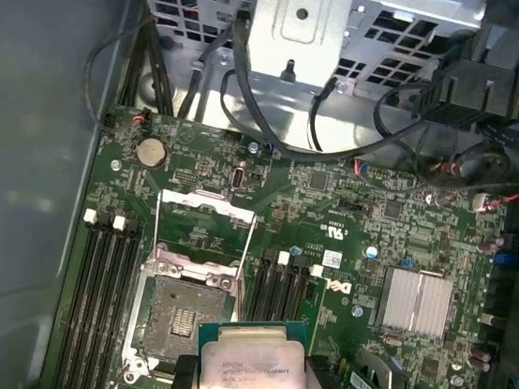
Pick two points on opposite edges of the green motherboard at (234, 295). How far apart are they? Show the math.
Actual span ≈ 30.0 cm
Endpoints: (71, 257), (471, 352)
Apparent span = sqrt((471 - 71)^2 + (352 - 257)^2) = 411 px
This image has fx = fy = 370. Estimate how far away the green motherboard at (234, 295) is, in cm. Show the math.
Distance from the camera = focal length * actual span / apparent span = 370 * 30.0 / 411 = 27.0 cm
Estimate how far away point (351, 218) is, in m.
0.272
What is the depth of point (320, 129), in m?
0.286
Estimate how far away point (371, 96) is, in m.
0.294
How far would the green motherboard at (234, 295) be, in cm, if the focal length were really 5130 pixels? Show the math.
Distance from the camera = focal length * actual span / apparent span = 5130 * 30.0 / 411 = 374.5 cm
